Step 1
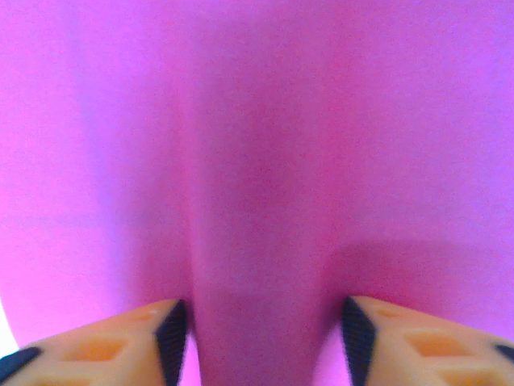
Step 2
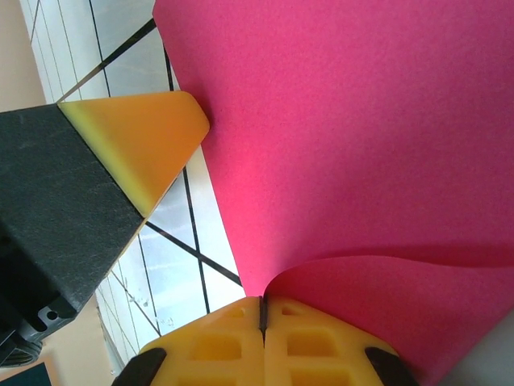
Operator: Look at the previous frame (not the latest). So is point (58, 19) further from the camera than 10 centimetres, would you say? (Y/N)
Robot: N
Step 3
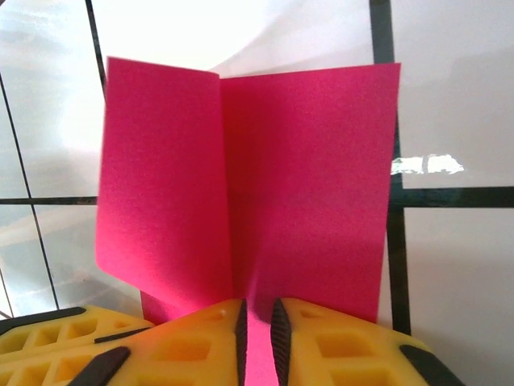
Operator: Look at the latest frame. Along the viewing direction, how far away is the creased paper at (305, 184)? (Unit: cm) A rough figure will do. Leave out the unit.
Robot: 8
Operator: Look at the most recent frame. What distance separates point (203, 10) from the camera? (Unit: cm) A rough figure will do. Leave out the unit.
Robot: 9
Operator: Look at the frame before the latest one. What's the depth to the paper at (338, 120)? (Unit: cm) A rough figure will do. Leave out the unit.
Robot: 7
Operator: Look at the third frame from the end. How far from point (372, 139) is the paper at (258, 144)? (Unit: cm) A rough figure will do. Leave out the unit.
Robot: 3
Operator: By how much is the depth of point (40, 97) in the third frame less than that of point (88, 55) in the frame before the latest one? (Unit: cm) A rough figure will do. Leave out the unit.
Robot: 7
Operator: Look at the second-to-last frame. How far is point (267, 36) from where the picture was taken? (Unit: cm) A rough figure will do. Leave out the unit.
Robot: 8
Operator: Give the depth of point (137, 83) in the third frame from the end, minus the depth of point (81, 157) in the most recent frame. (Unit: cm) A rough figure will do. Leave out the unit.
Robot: -7
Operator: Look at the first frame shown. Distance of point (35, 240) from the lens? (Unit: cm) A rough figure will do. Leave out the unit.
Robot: 9
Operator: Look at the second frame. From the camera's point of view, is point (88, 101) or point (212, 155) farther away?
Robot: point (212, 155)
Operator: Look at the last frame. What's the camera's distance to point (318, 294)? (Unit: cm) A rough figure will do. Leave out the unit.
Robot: 8
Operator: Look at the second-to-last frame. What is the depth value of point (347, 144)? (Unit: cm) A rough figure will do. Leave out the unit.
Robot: 7
